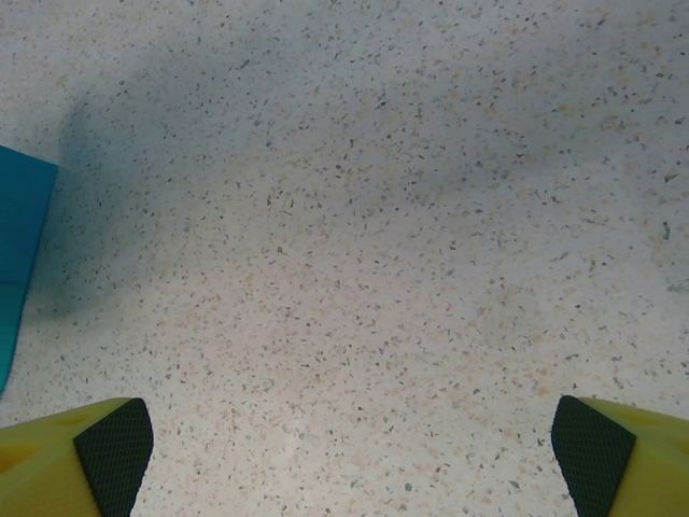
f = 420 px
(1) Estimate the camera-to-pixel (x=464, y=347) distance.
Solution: ~207 millimetres
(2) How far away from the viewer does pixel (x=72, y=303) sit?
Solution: ~305 millimetres
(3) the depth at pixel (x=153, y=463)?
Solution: ~263 millimetres
